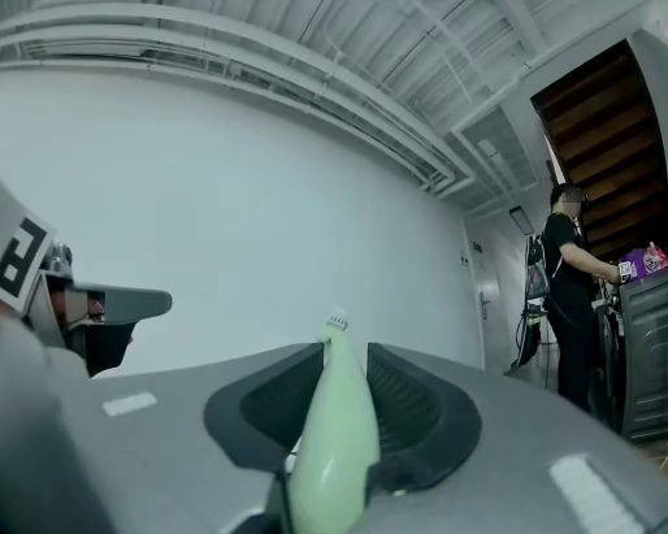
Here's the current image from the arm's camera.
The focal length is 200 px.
What depth would a depth sensor at the camera report for the point at [384, 198]? Reply in plain English.
Estimated at 1.49 m.
distance the point at [355, 217] and the point at [436, 82]
Reply in plain English.
Best guess: 1.32 m.
Could you figure out which of the point at [491, 137] and the point at [250, 281] is farther away? Reply in plain English.
the point at [491, 137]
From the camera, how far is the point at [436, 82]? Reply in plain English.
The camera is 1.03 m from the point at [436, 82].
